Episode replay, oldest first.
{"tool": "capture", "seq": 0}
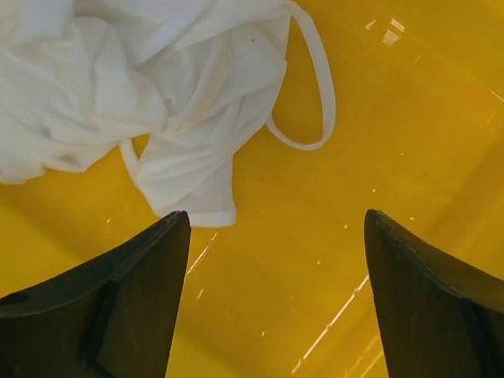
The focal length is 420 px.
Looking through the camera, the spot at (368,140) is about 229 millimeters away.
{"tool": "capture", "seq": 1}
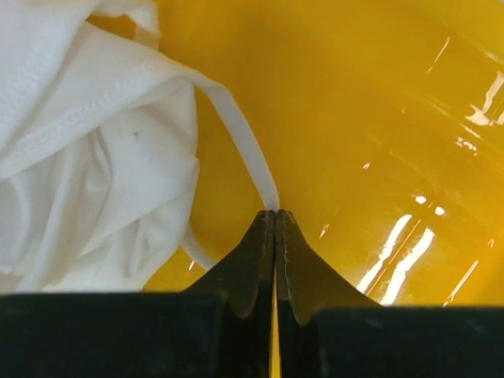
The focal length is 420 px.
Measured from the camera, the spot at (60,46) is 106 millimeters away.
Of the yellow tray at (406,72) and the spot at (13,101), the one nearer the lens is the spot at (13,101).
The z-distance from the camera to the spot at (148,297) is 35 millimeters.
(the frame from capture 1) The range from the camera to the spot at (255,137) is 143 millimeters.
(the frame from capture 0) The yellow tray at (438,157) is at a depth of 227 millimeters.
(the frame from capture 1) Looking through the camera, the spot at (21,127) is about 112 millimeters away.
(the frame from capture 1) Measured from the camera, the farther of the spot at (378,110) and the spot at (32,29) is the spot at (378,110).
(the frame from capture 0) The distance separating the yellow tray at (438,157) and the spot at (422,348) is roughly 161 millimeters.
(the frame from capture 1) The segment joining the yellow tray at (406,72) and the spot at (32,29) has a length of 112 millimeters.
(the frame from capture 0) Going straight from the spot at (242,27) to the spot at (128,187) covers 110 millimeters.
